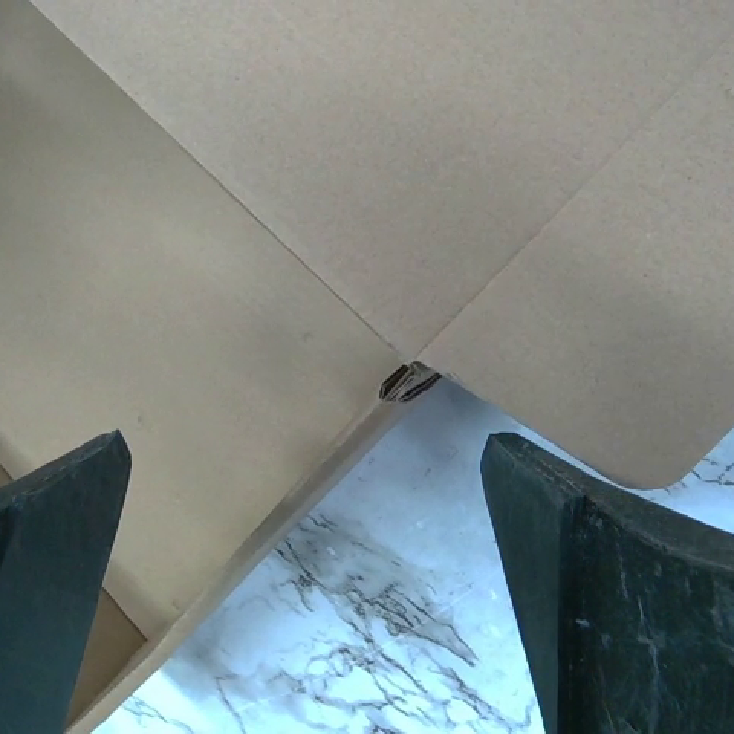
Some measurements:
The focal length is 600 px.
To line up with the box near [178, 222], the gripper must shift left.
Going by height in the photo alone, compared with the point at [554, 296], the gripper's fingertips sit lower.
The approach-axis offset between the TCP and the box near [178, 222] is 10.0 cm.
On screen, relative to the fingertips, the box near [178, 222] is higher.
